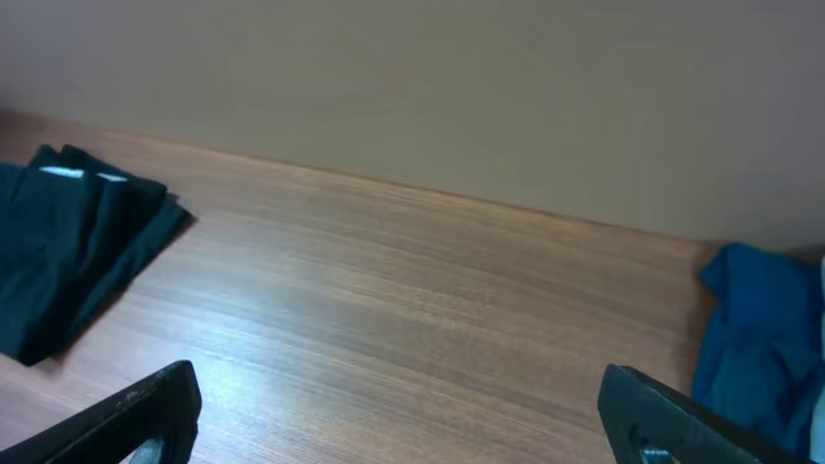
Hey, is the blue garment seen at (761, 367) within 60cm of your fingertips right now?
Yes.
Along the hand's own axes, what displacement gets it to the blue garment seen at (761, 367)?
Right 30.7cm; down 18.9cm; forward 21.0cm.
